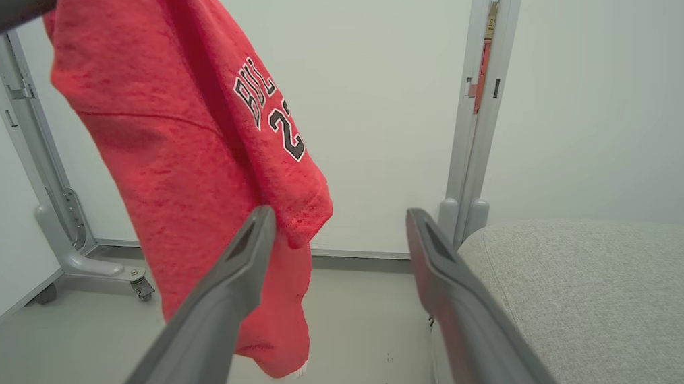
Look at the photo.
depth from camera for the surface at 475,383
Use centimetres. Answer: 6.1
Check whether the distance from the camera to the surface at 632,188 is below 33 cm. (Y/N) Answer: N.
Taking depth into account, what's the distance between the surface at 179,182 and the surface at 632,188 in centimetres? Answer: 90.8
For this image, determine the depth of the surface at 581,129. Use centimetres. Answer: 68.1
Give the depth of the surface at 112,363 relative to the camera. Use centimetres. Answer: 64.5
Could you check if the surface at 243,122 is closer to the camera than 38 cm? (Y/N) Answer: Y.
What is the distance between the camera and the surface at 179,182 in centimetres? Answer: 15.4
I'm wondering how far the surface at 475,383 is from the surface at 243,122. Use centimetres. Answer: 14.2
